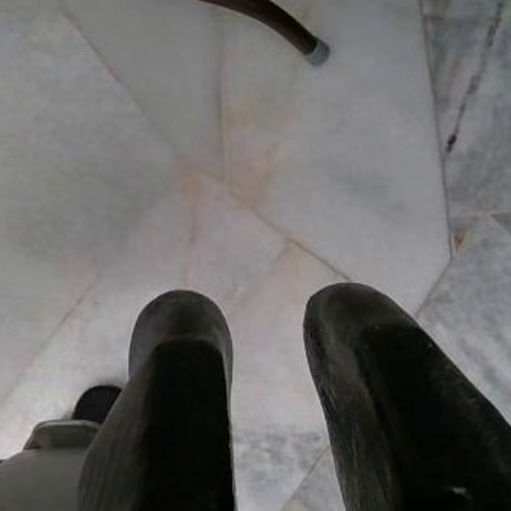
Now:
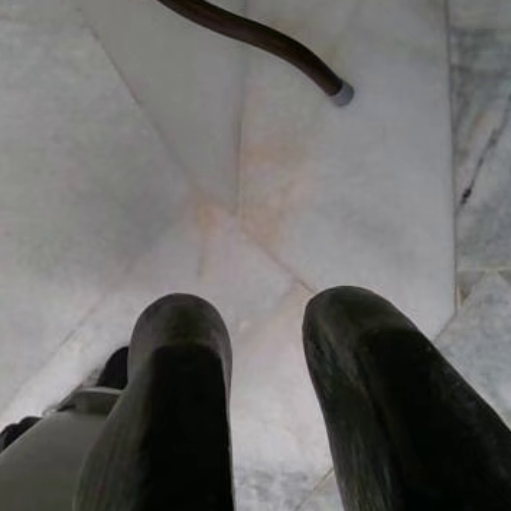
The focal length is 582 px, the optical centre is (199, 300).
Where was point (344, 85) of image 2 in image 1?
[319, 43]
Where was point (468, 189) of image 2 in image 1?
[453, 136]
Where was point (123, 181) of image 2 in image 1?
[108, 157]
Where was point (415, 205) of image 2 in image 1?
[401, 156]
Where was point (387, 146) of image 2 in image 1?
[368, 101]
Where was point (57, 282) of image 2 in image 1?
[51, 262]
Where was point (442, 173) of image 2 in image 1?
[425, 123]
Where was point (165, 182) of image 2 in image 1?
[150, 155]
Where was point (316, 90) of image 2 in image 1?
[292, 50]
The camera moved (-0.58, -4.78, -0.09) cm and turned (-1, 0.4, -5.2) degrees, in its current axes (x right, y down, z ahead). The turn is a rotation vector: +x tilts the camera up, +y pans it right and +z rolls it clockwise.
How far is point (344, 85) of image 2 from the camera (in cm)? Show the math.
Match in image 1: (319, 43)
Lens distortion: small
With the camera's turn undone = (319, 43) rotated by (1, -0.4, 5.2) degrees = (339, 43)
Parallax in y = 43 - 85 = -42 px
Pixels from centre = 43 - 300 = -257 px
Depth = (focal length · move down - pixels from centre · move ahead) / parallax = (582 · (-4.78) - (-257) · (-0.09)) / (-42) = (-2781.96 - 23.13) / (-42) = -2805.09 / (-42) = 66.8 cm
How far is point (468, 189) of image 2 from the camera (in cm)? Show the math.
Match in image 1: (453, 136)
Lens distortion: small
With the camera's turn undone = (453, 136) rotated by (1, -0.4, 5.2) degrees = (464, 149)
Parallax in y = 149 - 189 = -40 px
Pixels from centre = 149 - 300 = -151 px
Depth = (focal length · move down - pixels from centre · move ahead) / parallax = (582 · (-4.78) - (-151) · (-0.09)) / (-40) = (-2781.96 - 13.59) / (-40) = -2795.55 / (-40) = 69.9 cm
